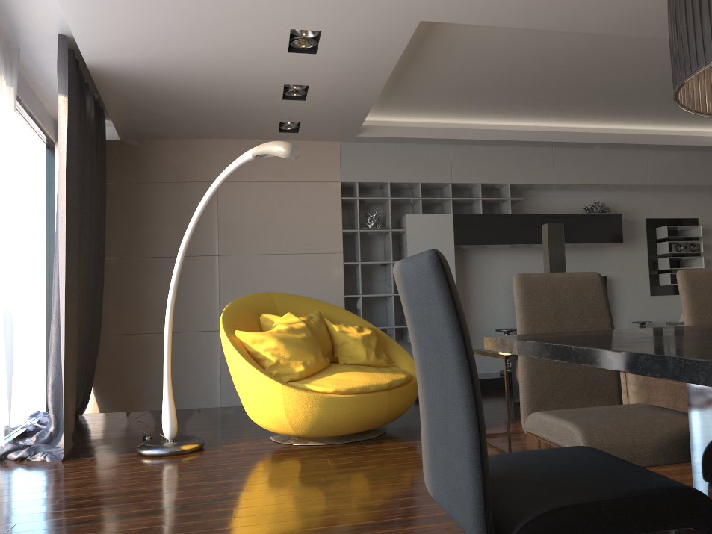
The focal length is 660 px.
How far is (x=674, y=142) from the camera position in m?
6.82

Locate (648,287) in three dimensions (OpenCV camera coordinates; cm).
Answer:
(337, 24, 731)

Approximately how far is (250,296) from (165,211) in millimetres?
1901

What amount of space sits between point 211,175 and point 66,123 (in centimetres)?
201

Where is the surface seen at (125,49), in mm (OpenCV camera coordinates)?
(-1412, -1341, 4204)

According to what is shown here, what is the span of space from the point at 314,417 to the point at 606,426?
2338 millimetres

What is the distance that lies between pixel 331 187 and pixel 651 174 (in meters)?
3.55

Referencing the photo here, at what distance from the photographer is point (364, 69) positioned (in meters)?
4.53

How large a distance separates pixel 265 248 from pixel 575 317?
431 cm

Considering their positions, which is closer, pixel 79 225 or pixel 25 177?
pixel 79 225

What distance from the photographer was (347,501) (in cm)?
296

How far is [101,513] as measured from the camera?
3.03 m

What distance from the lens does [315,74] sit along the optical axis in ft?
15.2

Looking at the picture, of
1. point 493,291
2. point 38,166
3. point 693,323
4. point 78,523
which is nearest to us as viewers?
point 693,323

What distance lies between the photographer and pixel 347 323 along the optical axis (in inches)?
206

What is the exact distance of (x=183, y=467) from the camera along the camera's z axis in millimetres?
3840

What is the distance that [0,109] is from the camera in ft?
14.2

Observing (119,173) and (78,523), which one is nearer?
(78,523)

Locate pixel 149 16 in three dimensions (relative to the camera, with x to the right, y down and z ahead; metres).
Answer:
(-1.13, -1.38, 3.74)

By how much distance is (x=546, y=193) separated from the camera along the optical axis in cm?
720

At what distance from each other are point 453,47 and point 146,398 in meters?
4.10

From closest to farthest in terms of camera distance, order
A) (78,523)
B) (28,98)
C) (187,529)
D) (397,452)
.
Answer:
(187,529), (78,523), (397,452), (28,98)

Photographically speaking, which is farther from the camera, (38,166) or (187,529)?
(38,166)
